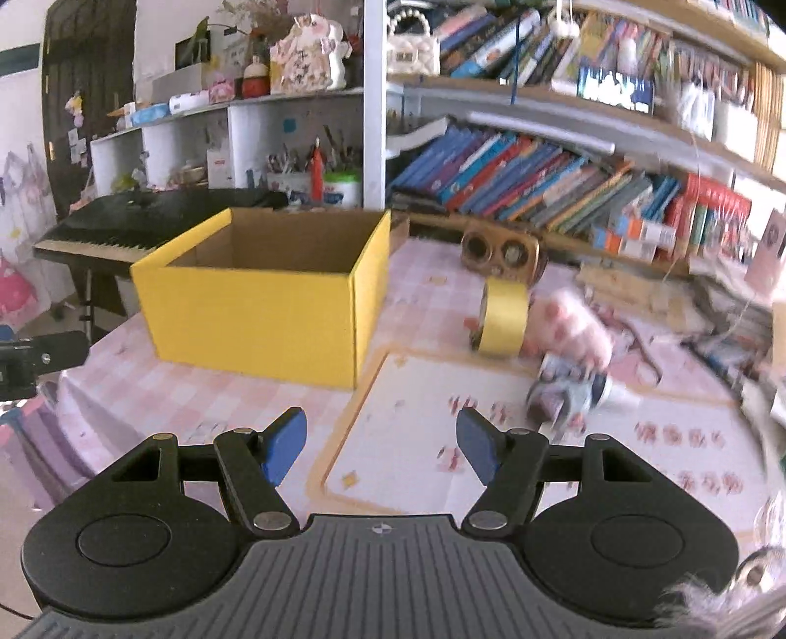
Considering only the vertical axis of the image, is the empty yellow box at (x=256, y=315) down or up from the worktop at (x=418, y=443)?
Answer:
Up.
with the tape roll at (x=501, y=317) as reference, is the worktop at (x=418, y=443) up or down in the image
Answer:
Down.
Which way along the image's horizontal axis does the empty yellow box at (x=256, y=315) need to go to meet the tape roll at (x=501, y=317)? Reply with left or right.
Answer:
Right.
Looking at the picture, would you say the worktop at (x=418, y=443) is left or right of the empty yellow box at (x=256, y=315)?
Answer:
Right.
